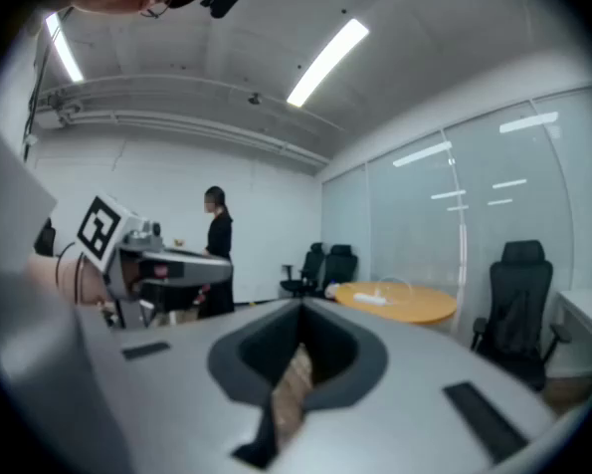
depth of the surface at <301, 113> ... 223cm
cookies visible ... false
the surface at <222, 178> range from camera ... 226cm
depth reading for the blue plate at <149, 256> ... blue plate not found
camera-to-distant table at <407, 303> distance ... 84cm
